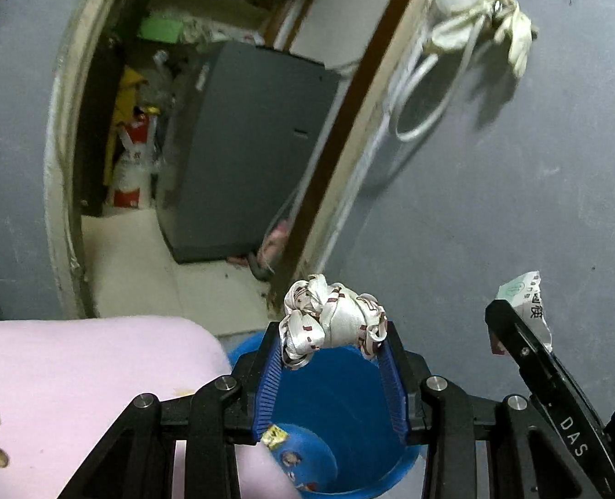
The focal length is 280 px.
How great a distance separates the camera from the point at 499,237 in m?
0.532

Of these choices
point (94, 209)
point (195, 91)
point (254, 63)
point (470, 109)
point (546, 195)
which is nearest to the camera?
point (546, 195)

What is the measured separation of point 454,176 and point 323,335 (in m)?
0.660

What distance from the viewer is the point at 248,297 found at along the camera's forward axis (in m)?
1.059

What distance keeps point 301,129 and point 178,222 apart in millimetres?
572

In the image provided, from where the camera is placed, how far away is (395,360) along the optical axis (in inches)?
3.54

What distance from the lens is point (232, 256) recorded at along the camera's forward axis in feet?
3.889

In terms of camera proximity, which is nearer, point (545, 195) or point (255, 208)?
point (545, 195)

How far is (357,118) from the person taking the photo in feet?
2.285

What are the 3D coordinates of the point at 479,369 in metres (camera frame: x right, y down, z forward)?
(0.419, 0.296, 0.553)

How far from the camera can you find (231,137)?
86.9cm

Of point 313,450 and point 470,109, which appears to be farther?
point 470,109

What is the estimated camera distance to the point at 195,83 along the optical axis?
818 millimetres

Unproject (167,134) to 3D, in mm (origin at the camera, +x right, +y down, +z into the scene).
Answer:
(-663, -537, 1123)

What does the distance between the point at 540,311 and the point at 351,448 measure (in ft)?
1.504

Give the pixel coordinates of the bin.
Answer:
(354, 490)

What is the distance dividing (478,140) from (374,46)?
1.295 feet

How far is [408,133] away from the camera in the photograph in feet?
2.092
